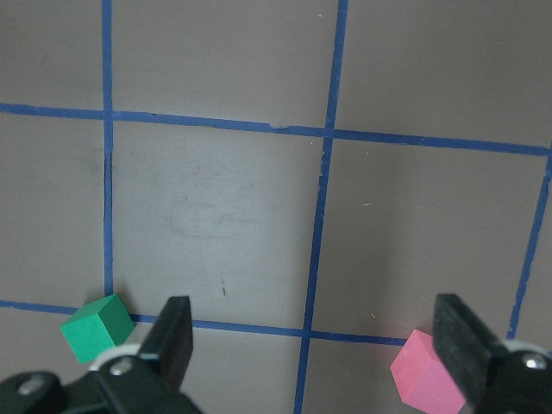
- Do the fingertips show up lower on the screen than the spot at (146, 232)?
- Yes.
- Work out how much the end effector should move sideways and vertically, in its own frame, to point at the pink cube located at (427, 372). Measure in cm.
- Right: 12.9 centimeters; down: 17.7 centimeters.
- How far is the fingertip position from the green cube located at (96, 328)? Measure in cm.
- 34.8 centimeters.
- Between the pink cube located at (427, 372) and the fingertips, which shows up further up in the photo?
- The fingertips.
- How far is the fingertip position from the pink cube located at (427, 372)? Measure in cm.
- 30.8 centimeters.
